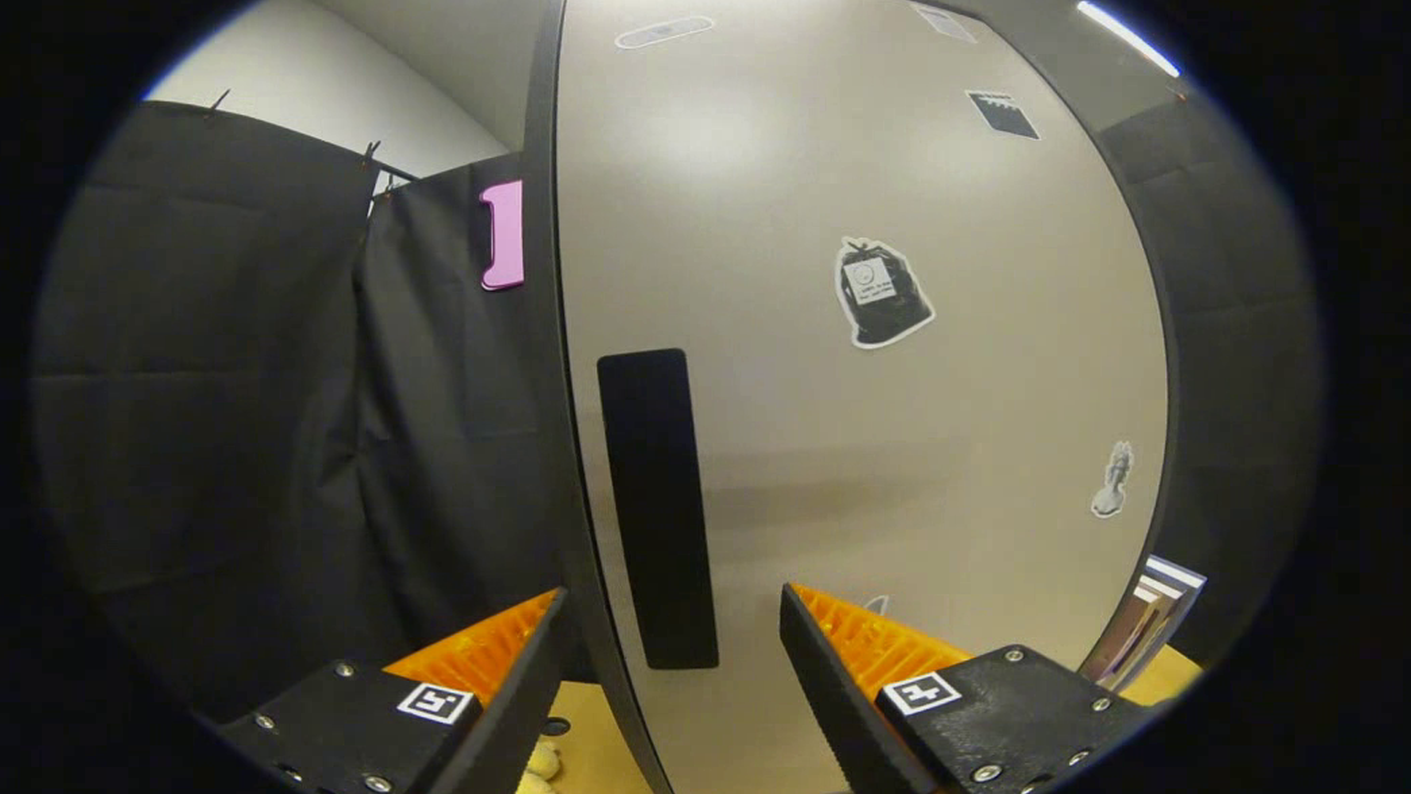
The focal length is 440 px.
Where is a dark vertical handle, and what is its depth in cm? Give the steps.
Location: (642, 377)
Opposite edges: (617, 517), (702, 506)
Apparent size = √((702 - 617)² + (517 - 506)²) = 86 px
Actual size ≈ 3.6 cm
Depth = focal length × actual size / apparent size = 440 × 3.6 / 86 = 18.4 cm
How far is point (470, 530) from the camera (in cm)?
88.9
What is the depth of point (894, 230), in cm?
17.1
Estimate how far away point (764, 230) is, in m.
0.175
